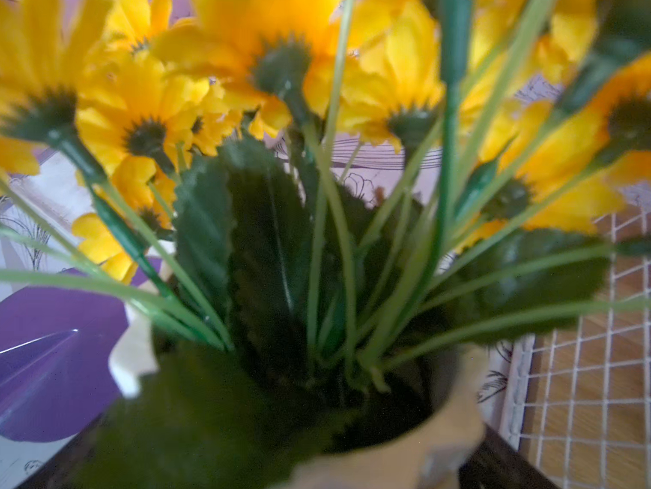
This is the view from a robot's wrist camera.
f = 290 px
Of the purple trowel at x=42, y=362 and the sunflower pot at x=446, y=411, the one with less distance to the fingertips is the sunflower pot.
